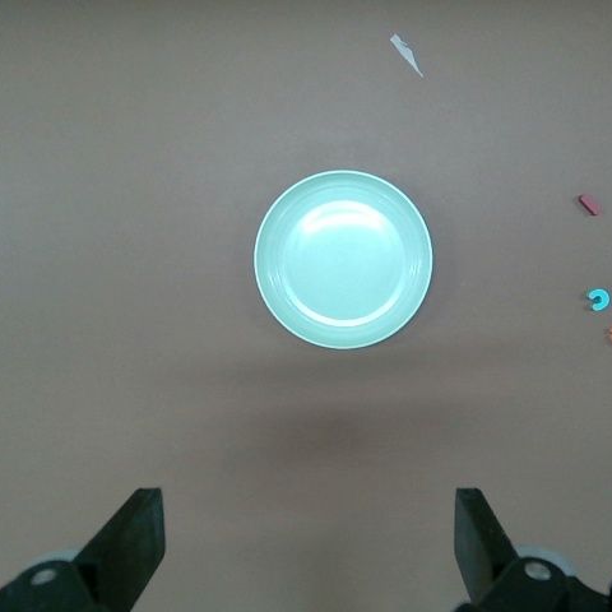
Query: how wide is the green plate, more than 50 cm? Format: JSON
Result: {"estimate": false}
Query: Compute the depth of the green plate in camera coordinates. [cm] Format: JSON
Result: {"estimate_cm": 56.5}
